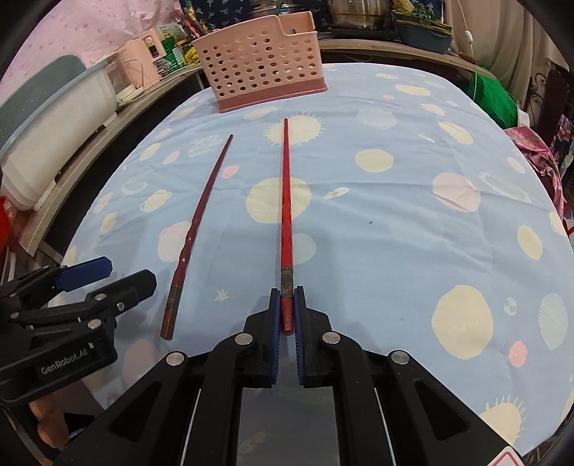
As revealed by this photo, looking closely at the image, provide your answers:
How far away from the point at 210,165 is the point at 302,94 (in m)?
0.191

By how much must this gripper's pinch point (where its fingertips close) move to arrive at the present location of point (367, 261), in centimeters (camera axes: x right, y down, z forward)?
(4.8, -2.4, 0.3)

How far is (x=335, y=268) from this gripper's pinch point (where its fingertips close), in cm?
3.4

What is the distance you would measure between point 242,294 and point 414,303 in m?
0.106

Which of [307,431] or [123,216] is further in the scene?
[123,216]

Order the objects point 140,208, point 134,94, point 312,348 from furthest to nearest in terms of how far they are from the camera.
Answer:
1. point 134,94
2. point 140,208
3. point 312,348

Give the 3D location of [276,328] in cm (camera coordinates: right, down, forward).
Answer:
(-0.5, 3.6, 8.6)

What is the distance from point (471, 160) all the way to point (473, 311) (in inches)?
6.27

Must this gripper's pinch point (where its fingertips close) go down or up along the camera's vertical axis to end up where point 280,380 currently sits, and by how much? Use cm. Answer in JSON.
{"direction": "down", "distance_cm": 3.9}

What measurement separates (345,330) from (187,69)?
0.870m

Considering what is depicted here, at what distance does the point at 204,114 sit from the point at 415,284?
0.417 m

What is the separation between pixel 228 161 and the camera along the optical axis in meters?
0.224

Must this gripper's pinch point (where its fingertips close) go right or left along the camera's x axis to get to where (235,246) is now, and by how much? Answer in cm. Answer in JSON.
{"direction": "left", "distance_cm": 4.0}

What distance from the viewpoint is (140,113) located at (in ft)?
1.255

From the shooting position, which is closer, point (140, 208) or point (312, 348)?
point (312, 348)

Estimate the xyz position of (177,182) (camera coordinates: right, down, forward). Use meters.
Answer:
(-0.128, -0.067, 0.227)

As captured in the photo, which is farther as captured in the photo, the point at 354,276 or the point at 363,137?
the point at 363,137

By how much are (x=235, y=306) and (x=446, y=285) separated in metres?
0.133

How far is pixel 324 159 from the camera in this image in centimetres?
19.3

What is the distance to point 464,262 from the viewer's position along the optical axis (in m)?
0.114

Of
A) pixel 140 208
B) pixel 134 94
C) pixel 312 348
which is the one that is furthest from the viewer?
pixel 134 94

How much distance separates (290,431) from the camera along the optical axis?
3.40 inches

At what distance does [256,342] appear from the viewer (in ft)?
0.245

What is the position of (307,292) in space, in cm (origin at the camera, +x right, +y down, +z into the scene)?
(1.1, 3.1, 13.0)

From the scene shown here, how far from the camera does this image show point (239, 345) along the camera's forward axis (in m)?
0.070

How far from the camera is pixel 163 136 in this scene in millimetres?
333

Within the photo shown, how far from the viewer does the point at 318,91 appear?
29.1cm
